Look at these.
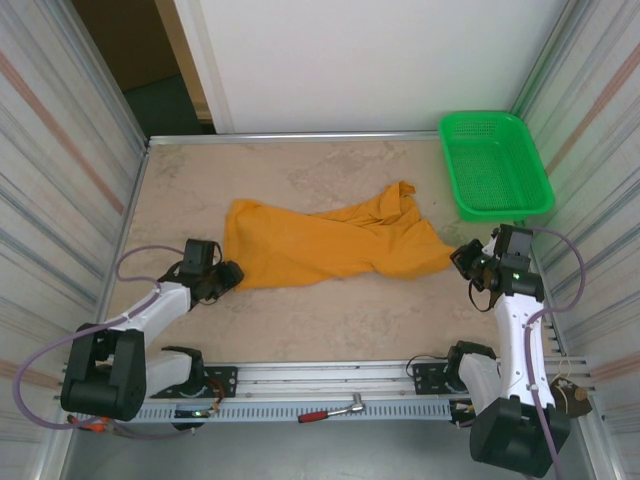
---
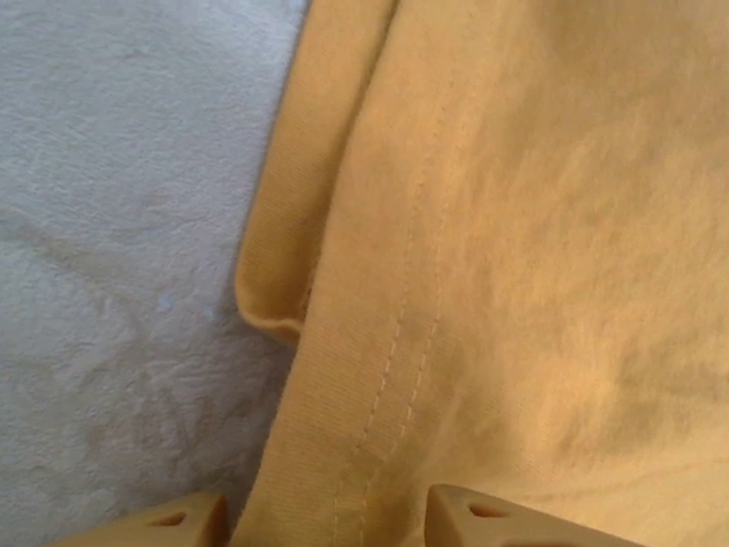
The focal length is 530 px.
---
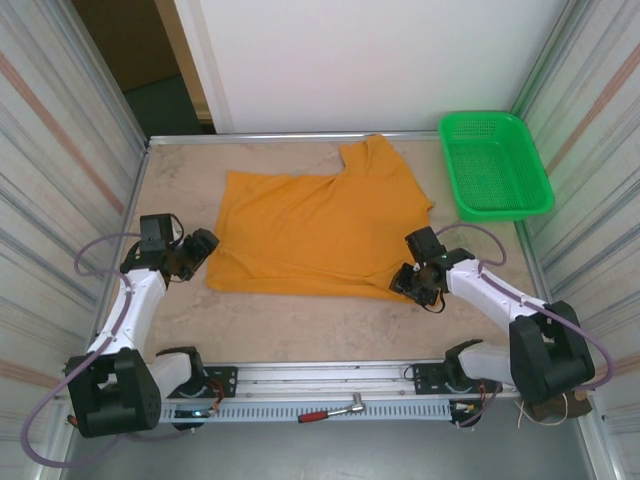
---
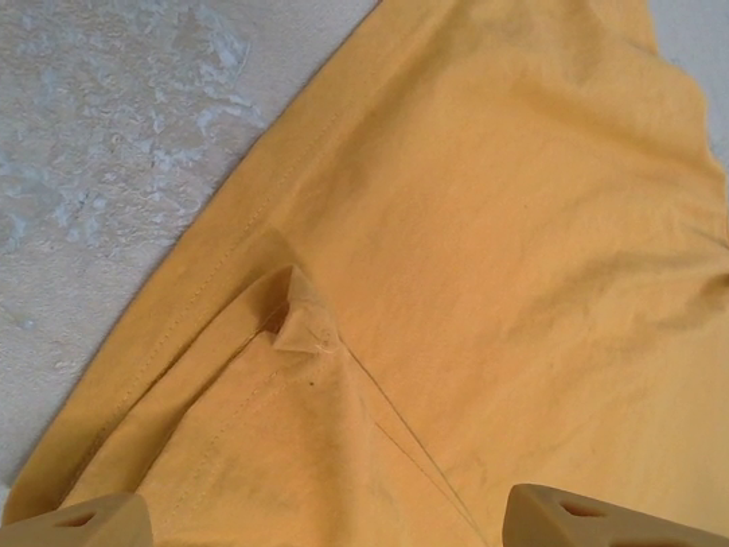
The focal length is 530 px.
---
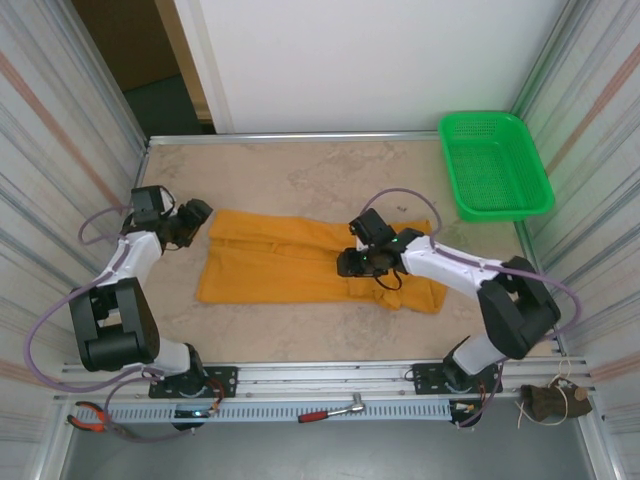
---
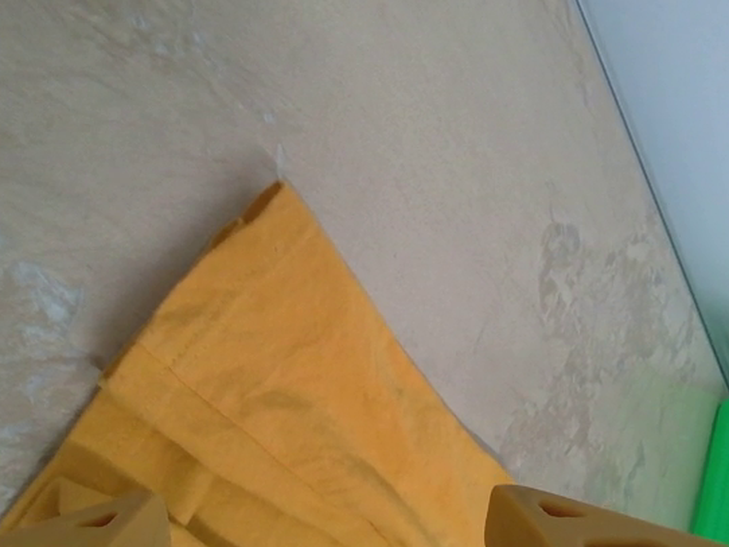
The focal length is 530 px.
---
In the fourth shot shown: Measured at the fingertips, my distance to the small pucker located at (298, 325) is 84 millimetres.
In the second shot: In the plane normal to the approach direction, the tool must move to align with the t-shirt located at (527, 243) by 42 millimetres to the right and 39 millimetres up.
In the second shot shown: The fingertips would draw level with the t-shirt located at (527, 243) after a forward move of 35 millimetres.
